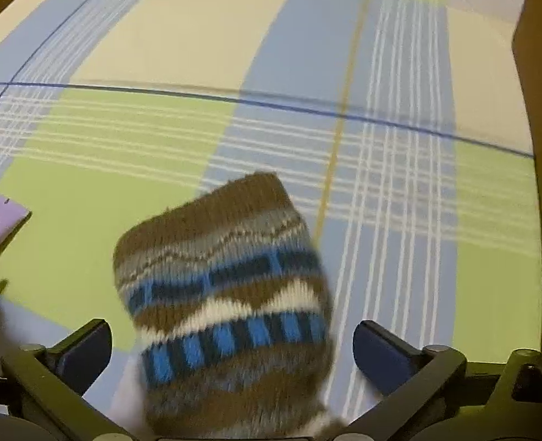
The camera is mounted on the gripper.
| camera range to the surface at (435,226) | 207 mm |
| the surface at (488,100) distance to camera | 256 mm |
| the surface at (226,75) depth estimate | 276 mm |
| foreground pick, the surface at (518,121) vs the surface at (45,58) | The surface at (518,121) |
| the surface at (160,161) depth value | 237 mm |
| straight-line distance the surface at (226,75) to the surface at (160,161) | 85 mm |
